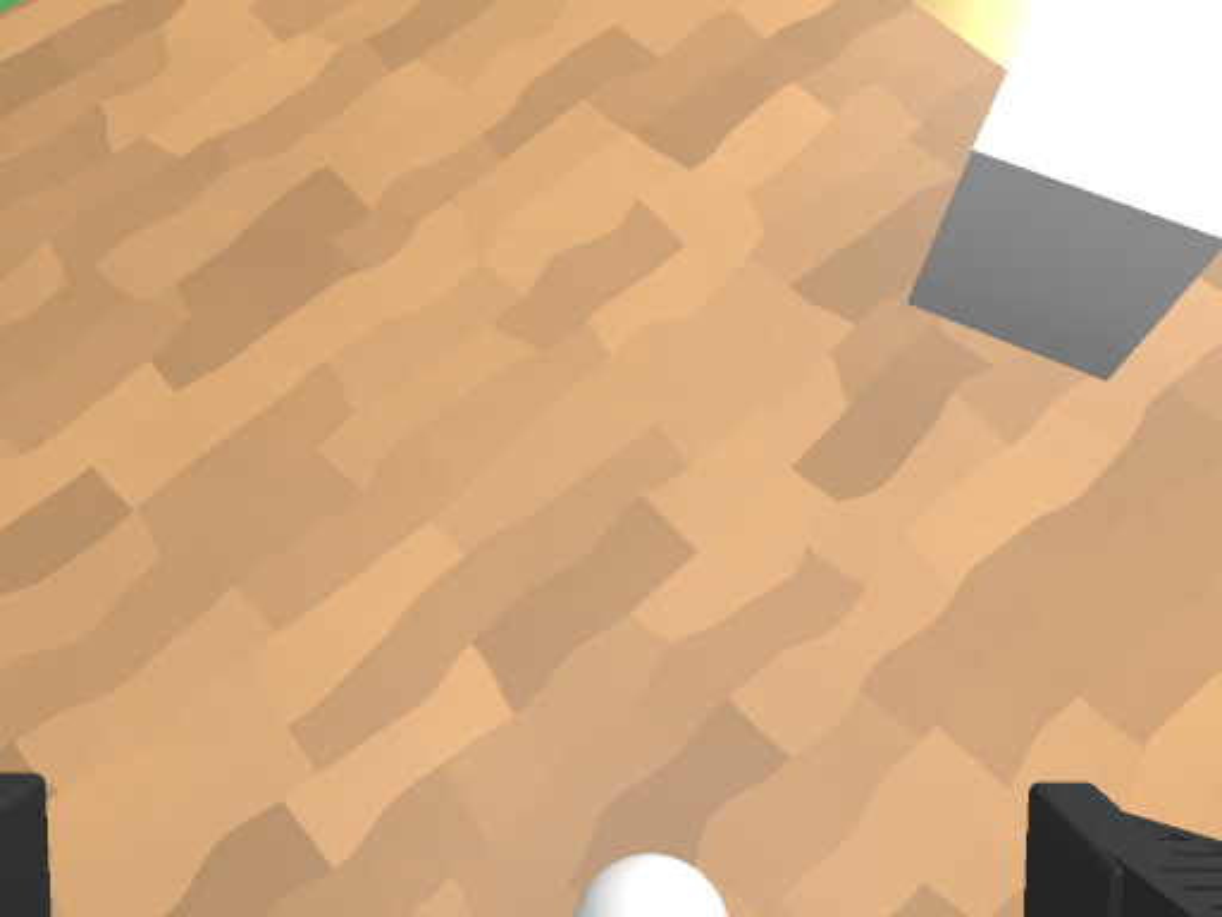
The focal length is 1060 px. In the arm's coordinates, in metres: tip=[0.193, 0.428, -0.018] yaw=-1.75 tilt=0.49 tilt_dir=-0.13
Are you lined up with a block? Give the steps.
Block: pixel (1089, 182)
Going straight down, the gripper lands at: (569, 882)
Gap right in the image ≈ 0.073 m
Gap up in the image ≈ 0.089 m
Image right, in the arm's axes = (cos(yaw), sin(yaw)) = (cos(-1.75), sin(-1.75)) = (-0.178, -0.984)
Image up, in the arm's axes = (-sin(yaw), cos(yaw)) = (0.984, -0.178)
Move = gap right · image right + gap up · image up = 0.073 · (-0.178, -0.984) + 0.089 · (0.984, -0.178) = (0.075, -0.088) m
New position = tip + move = (0.193, 0.428) + (0.075, -0.088) = (0.268, 0.340) m
Length of the move = √(0.075² + (-0.088)²) = 0.116 m
Lined up (within 0.02 m)? 0.116 ≥ 0.02, so no
